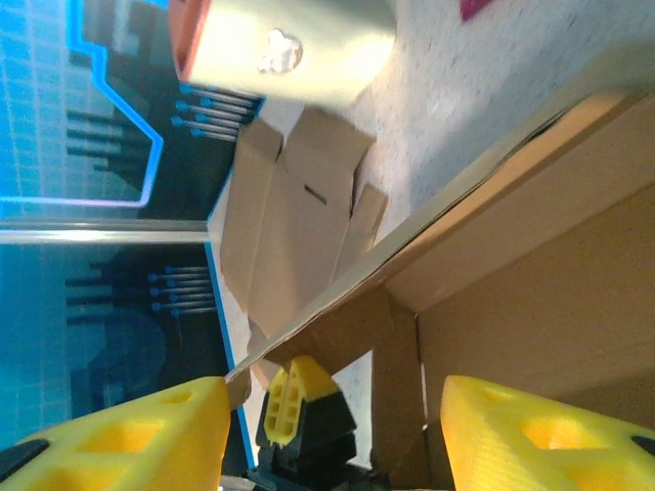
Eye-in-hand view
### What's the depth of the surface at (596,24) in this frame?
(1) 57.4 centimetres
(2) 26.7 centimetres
2

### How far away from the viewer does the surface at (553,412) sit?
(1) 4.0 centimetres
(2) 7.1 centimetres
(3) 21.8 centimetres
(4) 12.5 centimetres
2

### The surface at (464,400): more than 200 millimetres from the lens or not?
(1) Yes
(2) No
2

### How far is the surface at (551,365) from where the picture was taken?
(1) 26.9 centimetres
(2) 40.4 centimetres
1

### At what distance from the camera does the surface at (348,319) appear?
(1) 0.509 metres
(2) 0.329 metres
2

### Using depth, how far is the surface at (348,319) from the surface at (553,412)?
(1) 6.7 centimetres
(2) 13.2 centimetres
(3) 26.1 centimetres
3

